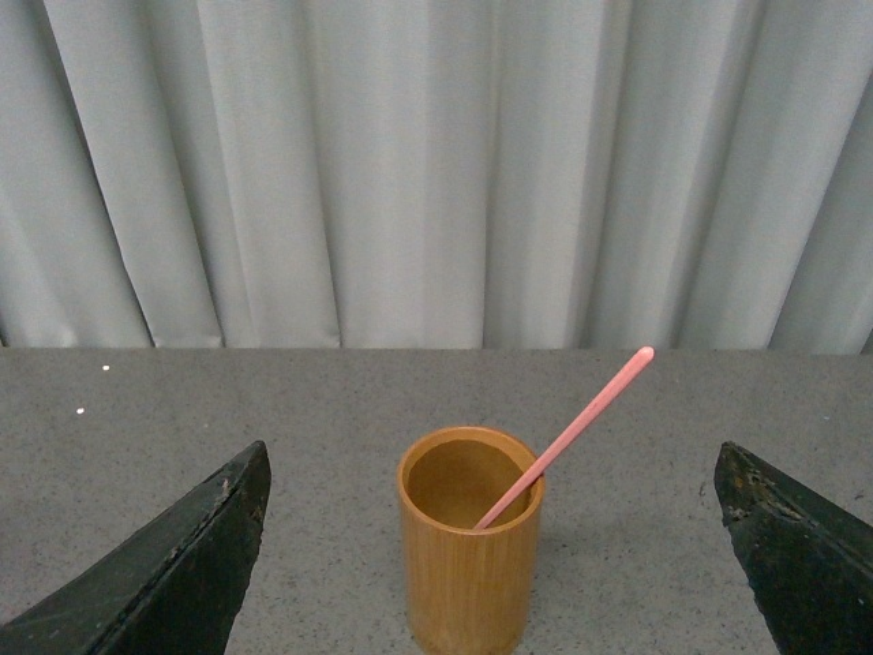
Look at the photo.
The approach-axis offset between the TCP and the salmon-pink chopstick is 10.0 cm.
Measured sideways from the fingers, the position of the salmon-pink chopstick is 6.9 cm to the right.
